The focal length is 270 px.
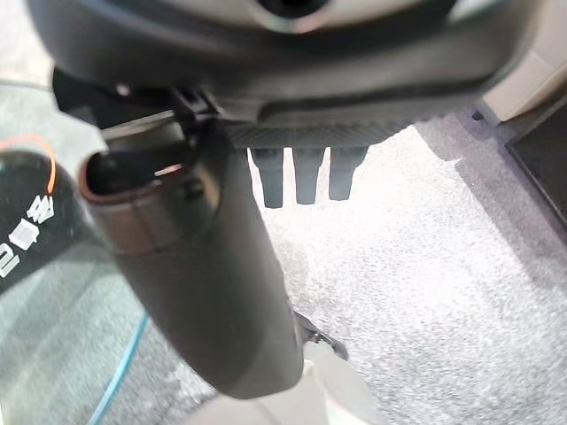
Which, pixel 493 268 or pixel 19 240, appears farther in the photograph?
pixel 493 268

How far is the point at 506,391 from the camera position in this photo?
50.2cm

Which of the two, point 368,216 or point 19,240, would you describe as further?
point 368,216

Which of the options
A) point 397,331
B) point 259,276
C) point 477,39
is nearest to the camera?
point 477,39

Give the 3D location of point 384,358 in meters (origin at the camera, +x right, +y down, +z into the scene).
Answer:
(0.197, 0.270, 0.530)

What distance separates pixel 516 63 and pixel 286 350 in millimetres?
90

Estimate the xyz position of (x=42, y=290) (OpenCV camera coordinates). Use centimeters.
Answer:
(-55.9, 16.0, 61.1)

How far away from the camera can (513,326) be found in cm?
53.5

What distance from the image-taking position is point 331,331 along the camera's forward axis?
21.56 inches

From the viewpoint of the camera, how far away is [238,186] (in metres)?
0.064

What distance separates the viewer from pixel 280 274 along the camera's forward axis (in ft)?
0.275

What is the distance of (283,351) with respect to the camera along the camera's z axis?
0.085 metres

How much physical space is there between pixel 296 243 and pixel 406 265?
0.792 feet

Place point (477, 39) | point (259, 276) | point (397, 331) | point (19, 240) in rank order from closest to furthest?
1. point (477, 39)
2. point (259, 276)
3. point (19, 240)
4. point (397, 331)

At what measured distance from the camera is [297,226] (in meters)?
0.617

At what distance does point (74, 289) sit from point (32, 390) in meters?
0.217

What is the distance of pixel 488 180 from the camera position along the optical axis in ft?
2.096

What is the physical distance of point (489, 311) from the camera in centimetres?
54.6

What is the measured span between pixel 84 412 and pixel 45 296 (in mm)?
270

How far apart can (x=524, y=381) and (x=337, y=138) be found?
700mm

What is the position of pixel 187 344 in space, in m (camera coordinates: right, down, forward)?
(-0.027, 0.034, 0.074)

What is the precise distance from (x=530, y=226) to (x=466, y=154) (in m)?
0.212

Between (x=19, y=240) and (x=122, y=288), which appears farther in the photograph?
(x=122, y=288)
